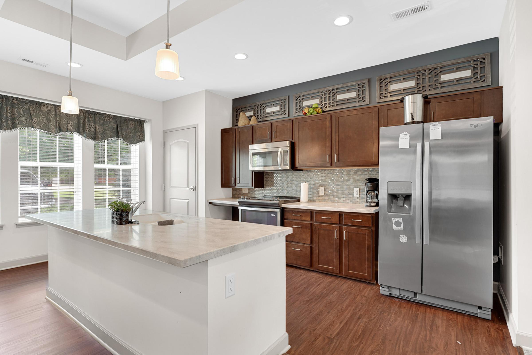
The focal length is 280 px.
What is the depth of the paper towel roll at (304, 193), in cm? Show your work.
Edge pixels: (304, 182), (303, 202)
Physical size ≈ 30.0 cm
Size in pixels = √((304 - 303)² + (202 - 182)²) = 20 px
Distance = focal length · physical size / size in pixels = 280 · 30.0 / 20 = 420.0 cm
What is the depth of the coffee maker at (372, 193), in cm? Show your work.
Edge pixels: (371, 177), (371, 206)
Physical size ≈ 35.4 cm
Size in pixels = 206 - 177 = 29 px
Distance = focal length · physical size / size in pixels = 280 · 35.4 / 29 = 341.8 cm
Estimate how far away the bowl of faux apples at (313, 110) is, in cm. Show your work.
Edge pixels: (302, 112), (321, 108)
Physical size ≈ 28.6 cm
Size in pixels = √((321 - 302)² + (112 - 108)²) = 19 px
Distance = focal length · physical size / size in pixels = 280 · 28.6 / 19 = 421.5 cm
